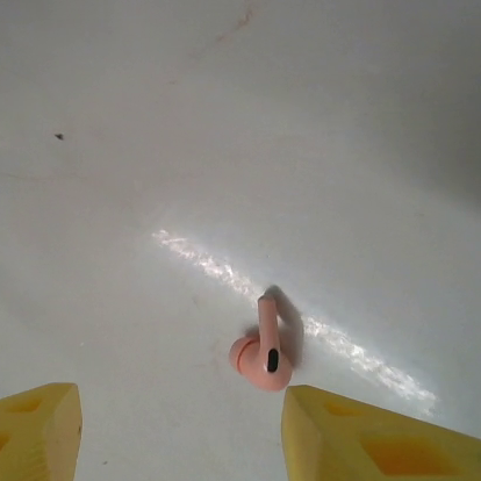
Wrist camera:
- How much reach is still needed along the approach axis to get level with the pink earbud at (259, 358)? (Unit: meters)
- I'd say 0.048 m.
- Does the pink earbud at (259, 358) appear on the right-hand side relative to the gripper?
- yes
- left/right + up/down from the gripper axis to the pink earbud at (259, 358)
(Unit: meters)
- The gripper should go 0.026 m right and 0.029 m down.
